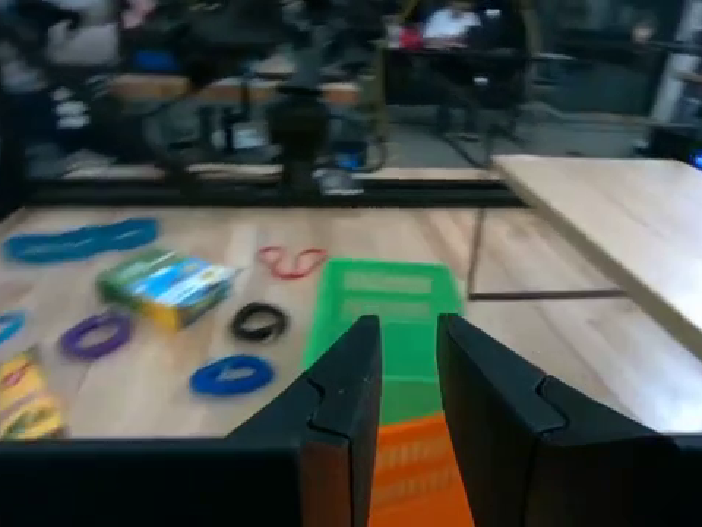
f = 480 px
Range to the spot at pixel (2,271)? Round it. It's 0.49 m away.
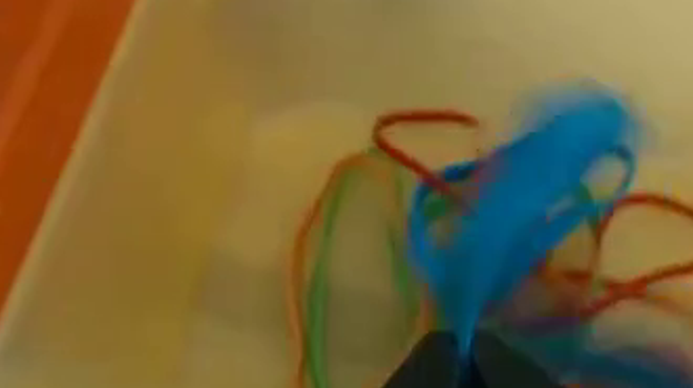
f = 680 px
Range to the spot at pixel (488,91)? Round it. It's 0.21 m away.
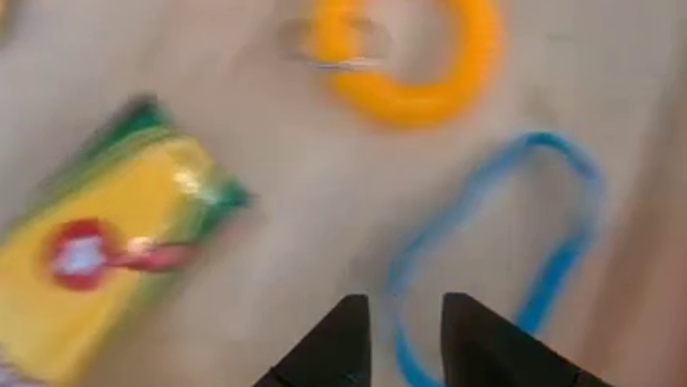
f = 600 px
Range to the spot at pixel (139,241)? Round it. It's 0.13 m away.
